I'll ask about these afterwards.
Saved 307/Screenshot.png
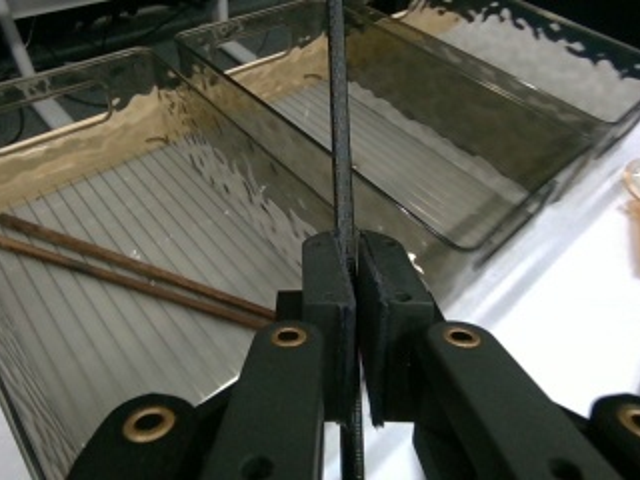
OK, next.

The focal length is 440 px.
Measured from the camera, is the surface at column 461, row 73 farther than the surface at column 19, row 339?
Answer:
yes
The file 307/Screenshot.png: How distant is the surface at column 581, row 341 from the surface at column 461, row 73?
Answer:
about 21.2cm
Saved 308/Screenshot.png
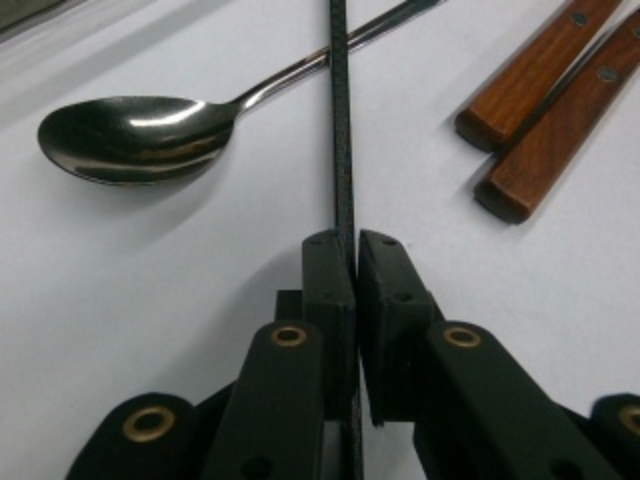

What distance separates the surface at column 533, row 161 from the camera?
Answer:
about 12.2cm
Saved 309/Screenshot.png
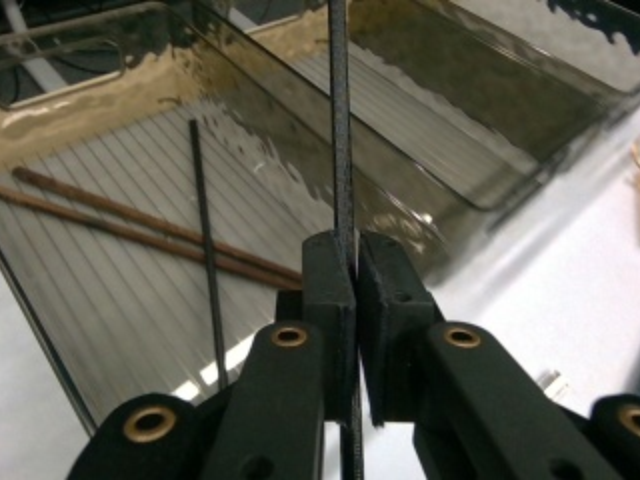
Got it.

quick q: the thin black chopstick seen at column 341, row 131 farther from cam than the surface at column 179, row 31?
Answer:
no
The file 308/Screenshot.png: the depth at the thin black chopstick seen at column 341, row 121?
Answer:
about 13.1cm
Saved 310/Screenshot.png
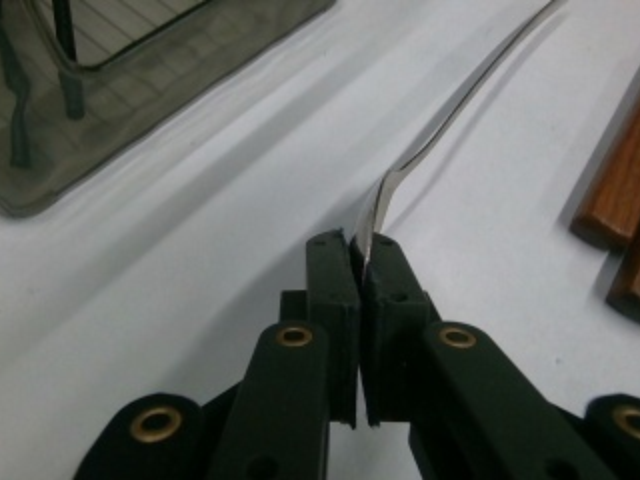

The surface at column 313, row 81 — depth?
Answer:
about 15.6cm
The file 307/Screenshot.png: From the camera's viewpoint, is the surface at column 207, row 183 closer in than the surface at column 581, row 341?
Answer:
no
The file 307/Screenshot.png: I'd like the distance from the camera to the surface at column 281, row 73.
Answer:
about 40.1cm
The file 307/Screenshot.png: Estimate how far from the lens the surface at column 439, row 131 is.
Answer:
about 38.0cm
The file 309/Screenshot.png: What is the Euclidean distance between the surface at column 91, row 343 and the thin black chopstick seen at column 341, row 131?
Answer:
about 18.2cm
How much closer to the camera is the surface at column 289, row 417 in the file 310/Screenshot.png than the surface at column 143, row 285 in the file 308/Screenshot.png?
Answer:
5.6cm
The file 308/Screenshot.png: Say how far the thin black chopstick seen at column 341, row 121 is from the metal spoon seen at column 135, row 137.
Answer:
about 5.9cm
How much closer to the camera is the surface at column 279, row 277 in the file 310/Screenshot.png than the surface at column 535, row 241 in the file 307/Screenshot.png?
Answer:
20.2cm
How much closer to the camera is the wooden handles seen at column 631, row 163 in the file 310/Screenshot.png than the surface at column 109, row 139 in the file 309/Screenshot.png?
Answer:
16.7cm
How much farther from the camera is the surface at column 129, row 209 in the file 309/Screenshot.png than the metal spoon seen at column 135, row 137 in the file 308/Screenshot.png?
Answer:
15.8cm
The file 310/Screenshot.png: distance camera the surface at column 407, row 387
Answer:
about 7.8cm
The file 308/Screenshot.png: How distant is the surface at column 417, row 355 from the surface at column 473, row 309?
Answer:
about 4.8cm
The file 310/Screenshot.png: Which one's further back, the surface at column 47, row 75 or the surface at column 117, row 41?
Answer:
the surface at column 117, row 41
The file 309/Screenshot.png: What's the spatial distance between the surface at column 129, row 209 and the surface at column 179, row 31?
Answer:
about 12.8cm
